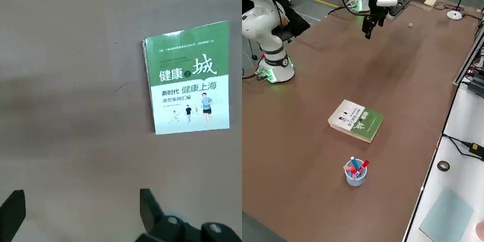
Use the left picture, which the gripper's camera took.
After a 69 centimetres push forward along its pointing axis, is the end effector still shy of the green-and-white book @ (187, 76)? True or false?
False.

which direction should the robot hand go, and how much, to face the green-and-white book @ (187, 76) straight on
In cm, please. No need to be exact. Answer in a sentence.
Translate 22 centimetres to the right and 12 centimetres up.

